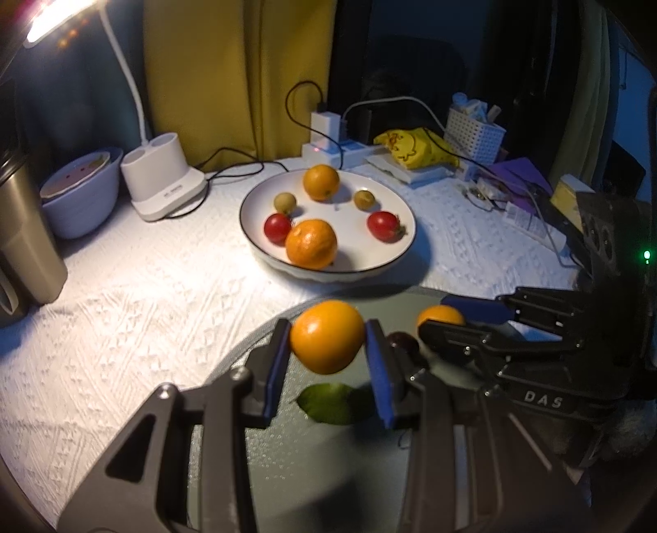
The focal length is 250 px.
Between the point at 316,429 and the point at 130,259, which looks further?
the point at 130,259

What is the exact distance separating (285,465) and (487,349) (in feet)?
0.438

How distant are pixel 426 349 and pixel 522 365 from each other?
0.090 metres

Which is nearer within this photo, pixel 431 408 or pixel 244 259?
pixel 431 408

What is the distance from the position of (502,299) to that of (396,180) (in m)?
0.266

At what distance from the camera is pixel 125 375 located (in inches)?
5.12

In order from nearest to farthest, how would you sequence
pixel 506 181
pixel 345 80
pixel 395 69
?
pixel 506 181 < pixel 345 80 < pixel 395 69

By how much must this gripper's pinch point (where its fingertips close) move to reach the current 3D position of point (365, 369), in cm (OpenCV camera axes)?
(2.7, 3.8, 3.2)

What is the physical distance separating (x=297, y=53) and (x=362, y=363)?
0.381 meters

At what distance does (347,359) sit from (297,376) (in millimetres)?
66

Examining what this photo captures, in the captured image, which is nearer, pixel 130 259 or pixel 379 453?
pixel 379 453

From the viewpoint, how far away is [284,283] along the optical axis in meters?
0.214

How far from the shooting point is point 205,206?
28.4 centimetres

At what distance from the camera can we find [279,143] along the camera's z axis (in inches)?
14.71

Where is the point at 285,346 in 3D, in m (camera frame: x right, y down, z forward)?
(-0.017, 0.034, 0.102)

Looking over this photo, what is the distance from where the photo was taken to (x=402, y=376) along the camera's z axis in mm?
77

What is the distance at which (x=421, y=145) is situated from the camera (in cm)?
33.4

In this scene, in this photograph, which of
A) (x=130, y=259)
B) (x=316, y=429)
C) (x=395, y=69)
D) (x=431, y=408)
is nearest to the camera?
(x=431, y=408)

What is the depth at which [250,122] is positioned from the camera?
323 millimetres

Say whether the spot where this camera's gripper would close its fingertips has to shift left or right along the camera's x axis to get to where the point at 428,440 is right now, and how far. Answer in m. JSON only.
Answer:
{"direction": "right", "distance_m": 0.026}

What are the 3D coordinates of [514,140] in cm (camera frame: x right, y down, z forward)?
(72.1, -47.7, 67.3)

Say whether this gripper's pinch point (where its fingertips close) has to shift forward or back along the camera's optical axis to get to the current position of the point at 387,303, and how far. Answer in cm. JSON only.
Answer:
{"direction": "forward", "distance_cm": 7.4}

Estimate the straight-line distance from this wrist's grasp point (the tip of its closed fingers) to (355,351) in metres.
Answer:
0.025

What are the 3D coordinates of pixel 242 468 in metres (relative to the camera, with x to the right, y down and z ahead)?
(-0.021, 0.050, 0.044)

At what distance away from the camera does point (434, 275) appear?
0.234m

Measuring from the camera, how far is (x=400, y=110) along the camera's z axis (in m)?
0.378

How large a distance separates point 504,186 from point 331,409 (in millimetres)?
420
